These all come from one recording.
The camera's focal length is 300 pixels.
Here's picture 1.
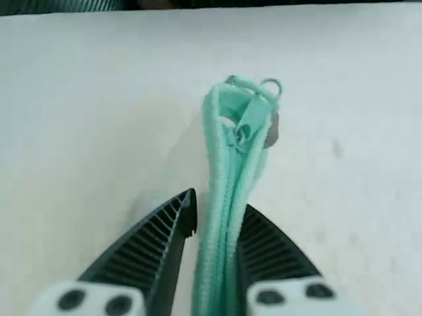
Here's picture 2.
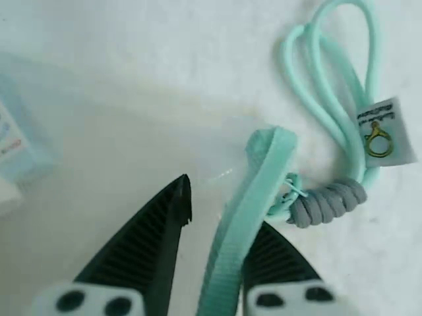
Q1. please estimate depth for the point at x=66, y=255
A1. 16 cm.

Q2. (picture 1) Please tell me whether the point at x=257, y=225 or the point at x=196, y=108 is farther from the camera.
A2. The point at x=196, y=108.

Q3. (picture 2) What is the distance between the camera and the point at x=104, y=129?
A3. 16 cm.

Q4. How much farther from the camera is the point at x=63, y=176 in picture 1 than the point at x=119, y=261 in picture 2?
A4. 21 cm.

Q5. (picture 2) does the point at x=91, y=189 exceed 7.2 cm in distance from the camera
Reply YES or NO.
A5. YES.

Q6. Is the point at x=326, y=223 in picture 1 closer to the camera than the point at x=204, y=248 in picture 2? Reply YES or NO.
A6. NO.

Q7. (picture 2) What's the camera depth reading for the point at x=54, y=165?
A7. 16 cm.

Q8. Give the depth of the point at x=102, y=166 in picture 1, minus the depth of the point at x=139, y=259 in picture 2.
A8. 21 cm.

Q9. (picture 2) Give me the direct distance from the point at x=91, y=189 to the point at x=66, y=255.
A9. 4 cm.

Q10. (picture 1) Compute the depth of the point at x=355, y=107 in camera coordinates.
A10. 28 cm.

